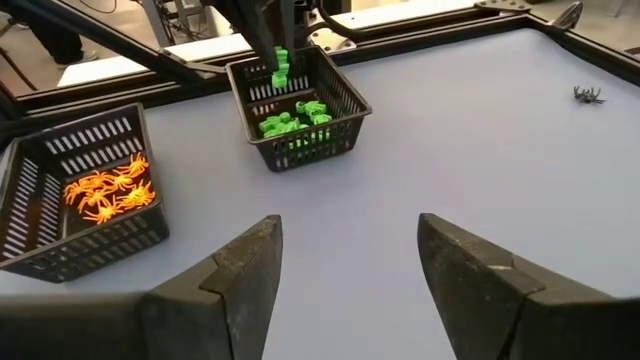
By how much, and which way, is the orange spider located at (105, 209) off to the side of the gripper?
left: 20.3 cm
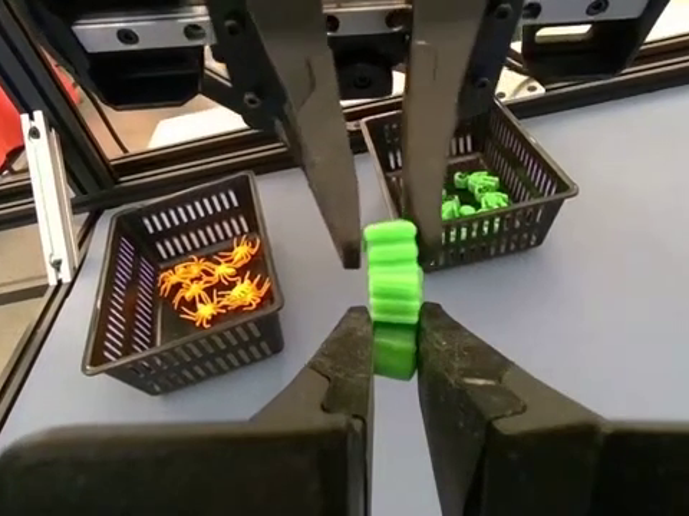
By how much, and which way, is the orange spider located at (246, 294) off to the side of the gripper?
left: 8.2 cm
